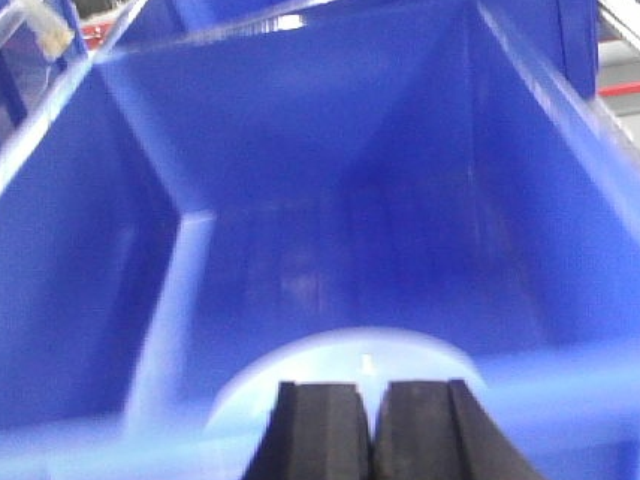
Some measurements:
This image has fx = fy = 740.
Could you work out the distance between the spot at pixel 595,473 and the spot at pixel 320,440 (cm)? Reply in plain English.
20.2cm
How far is the spot at pixel 627,389 from the spot at pixel 150,244 (cm)? Reply in plain English.
My estimate is 49.4cm.
How far is the spot at pixel 524,196 from the spot at pixel 250,138 (cm)? Reply in plain English.
Approximately 27.2cm.
